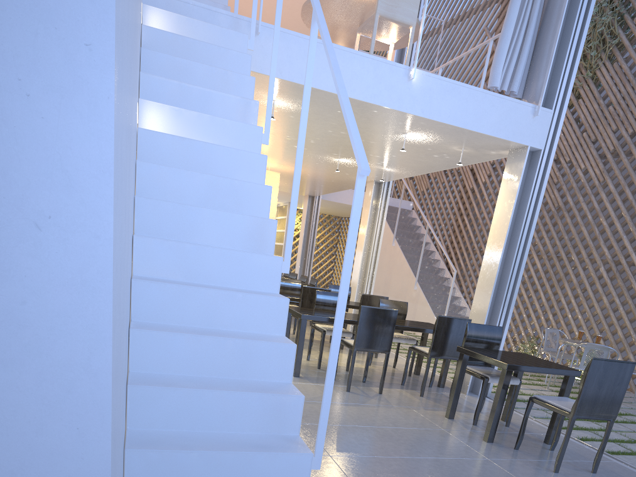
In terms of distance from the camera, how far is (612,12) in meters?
4.86

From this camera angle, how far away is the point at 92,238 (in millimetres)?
464

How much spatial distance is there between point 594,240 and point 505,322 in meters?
2.11

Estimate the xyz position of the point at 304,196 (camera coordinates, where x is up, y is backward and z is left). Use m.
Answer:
(0.42, -6.48, 0.15)

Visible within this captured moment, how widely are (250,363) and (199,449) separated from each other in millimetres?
282

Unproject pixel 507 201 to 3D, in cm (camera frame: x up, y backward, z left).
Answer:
(16, -285, -95)

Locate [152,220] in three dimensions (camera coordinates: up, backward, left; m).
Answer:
(0.04, -1.43, 0.42)

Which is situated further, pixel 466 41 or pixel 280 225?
pixel 280 225

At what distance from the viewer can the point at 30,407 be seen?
1.45 feet

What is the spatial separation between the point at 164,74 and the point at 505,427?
6.11 feet

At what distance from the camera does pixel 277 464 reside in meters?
0.96

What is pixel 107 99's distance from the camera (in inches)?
18.5

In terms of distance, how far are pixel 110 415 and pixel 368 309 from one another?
205 cm

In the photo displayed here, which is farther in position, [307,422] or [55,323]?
[307,422]

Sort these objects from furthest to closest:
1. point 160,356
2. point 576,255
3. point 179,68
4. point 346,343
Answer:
point 576,255, point 346,343, point 179,68, point 160,356

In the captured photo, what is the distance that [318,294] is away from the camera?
10.2 feet

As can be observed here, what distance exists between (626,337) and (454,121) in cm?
247

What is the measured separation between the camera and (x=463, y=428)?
2.07m

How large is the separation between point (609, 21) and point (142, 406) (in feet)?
16.3

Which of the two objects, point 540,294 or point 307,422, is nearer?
point 307,422

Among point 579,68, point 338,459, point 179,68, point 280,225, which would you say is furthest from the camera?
point 280,225

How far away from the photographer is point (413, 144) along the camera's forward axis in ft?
10.4

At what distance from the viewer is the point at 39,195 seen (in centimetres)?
45
